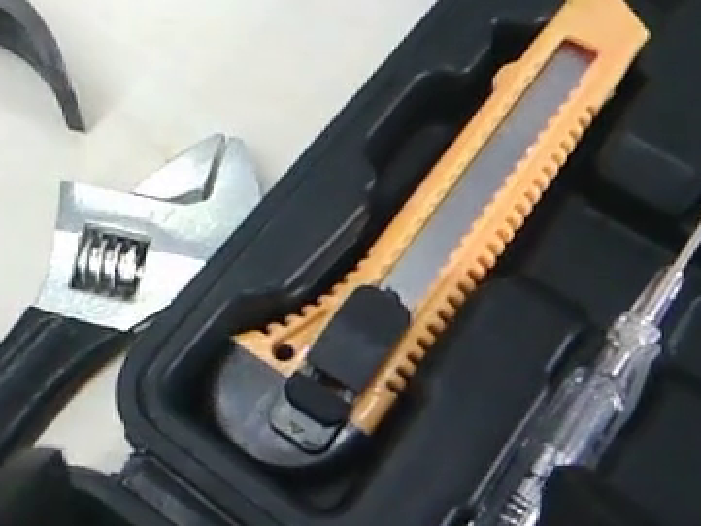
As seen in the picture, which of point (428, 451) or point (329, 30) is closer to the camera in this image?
point (428, 451)

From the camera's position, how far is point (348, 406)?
194mm

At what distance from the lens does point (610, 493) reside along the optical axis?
110 millimetres

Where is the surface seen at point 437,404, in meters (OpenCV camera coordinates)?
(0.017, 0.028, 0.192)

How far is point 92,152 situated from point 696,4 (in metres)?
0.154

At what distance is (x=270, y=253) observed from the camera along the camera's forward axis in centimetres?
20.4

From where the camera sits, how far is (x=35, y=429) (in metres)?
0.203

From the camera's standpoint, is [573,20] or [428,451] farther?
[573,20]

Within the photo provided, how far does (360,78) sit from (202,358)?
0.102m

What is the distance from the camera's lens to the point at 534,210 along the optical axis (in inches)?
9.09

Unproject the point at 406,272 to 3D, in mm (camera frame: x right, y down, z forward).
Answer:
(12, 2, 214)

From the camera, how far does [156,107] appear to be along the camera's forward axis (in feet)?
0.821

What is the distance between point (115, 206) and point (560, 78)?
111 mm

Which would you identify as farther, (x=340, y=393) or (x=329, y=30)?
(x=329, y=30)

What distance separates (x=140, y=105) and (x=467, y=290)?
3.98 inches

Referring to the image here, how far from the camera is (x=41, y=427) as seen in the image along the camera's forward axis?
0.670 feet

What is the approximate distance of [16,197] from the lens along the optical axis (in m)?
0.234

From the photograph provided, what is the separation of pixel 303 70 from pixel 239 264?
8.0 cm

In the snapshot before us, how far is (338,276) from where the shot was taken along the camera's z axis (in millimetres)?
212

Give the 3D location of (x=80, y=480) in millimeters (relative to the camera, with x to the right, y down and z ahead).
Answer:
(-50, 41, 175)
